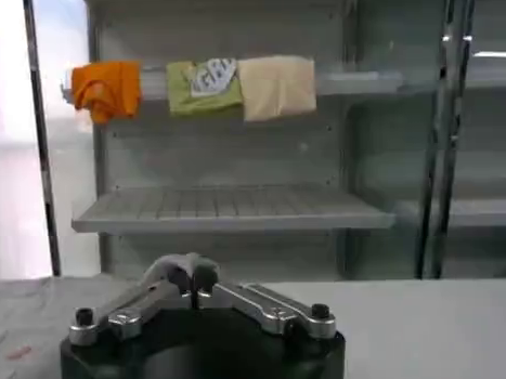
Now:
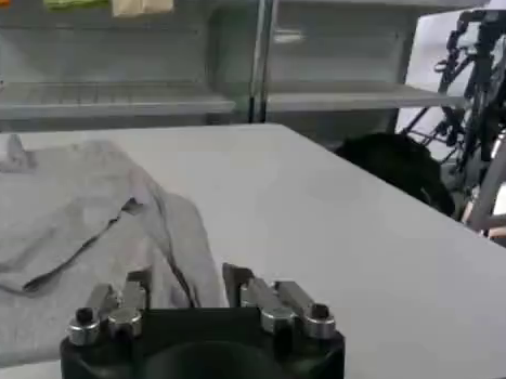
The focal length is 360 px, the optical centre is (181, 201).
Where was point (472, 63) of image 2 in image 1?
out of view
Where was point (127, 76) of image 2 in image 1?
[248, 179]
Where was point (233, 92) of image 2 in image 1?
[385, 198]
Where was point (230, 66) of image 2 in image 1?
[380, 168]
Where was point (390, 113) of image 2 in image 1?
out of view
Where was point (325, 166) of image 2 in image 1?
out of view
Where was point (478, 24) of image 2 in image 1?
out of view
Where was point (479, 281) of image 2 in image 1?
out of view
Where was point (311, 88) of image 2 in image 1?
[491, 190]
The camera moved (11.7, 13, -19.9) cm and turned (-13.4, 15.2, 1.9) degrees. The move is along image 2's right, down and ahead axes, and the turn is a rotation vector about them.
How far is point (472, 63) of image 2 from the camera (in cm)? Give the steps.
In image 1: out of view, so can't triangulate
Estimated depth ≈ 167.6 cm
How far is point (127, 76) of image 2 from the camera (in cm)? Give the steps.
In image 1: (248, 179)
Lens distortion: small
Corrected for the turn = (248, 179) rotated by (13.4, -15.2, -1.9) degrees = (150, 91)
Disparity in x = 150 − 127 = 23 px
Pixels from centre = 150 − 181 = -31 px
Depth = (focal length × move right − pixels from centre × move ahead) / disparity = (360 × 11.7 − (-31) × (-19.9)) / 23 = (4212 − 616.9) / 23 = 3595.1 / 23 = 156.3 cm
